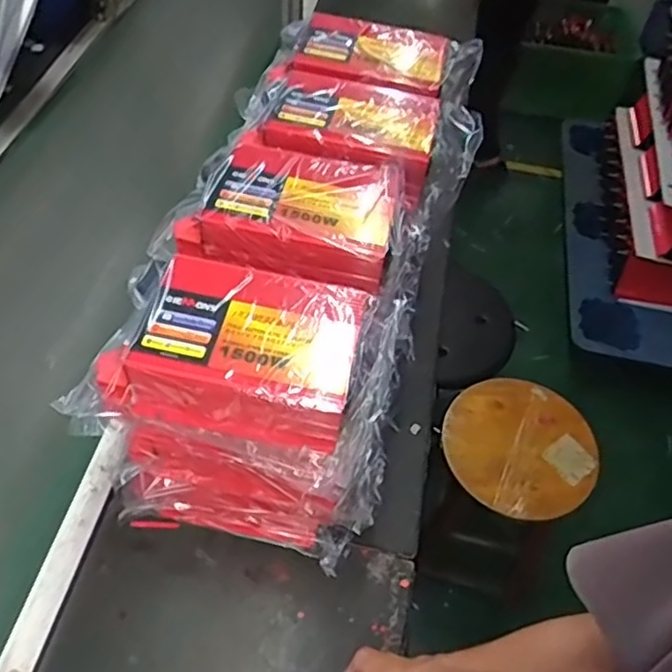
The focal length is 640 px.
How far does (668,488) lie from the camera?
1.74 m

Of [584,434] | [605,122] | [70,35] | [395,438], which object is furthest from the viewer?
[605,122]

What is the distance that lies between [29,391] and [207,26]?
1.05 meters

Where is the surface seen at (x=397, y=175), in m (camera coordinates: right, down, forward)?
(0.071, -0.187, 0.748)

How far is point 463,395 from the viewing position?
1262 millimetres

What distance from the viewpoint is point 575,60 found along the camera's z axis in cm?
233.8

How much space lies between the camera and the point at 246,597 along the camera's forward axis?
772mm

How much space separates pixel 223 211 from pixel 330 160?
15.7cm

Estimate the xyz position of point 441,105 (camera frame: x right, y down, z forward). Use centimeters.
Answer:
(14.0, -30.7, 85.7)

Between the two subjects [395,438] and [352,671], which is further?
[395,438]

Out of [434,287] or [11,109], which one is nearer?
[434,287]

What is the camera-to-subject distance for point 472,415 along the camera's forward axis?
124.6cm

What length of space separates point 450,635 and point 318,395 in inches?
48.65

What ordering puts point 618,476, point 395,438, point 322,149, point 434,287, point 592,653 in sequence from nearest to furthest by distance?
point 592,653 < point 322,149 < point 395,438 < point 434,287 < point 618,476

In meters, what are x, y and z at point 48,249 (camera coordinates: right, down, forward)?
(-0.482, -0.146, 1.081)

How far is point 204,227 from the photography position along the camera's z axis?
0.70m

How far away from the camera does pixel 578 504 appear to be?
1.14 meters

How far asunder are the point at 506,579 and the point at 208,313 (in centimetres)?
113.0

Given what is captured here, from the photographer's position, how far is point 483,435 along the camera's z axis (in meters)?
1.23

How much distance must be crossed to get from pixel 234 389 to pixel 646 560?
1.163 ft

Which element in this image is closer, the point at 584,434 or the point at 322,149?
the point at 322,149

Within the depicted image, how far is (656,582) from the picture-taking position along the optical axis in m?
0.37

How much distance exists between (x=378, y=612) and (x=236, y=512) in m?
0.21
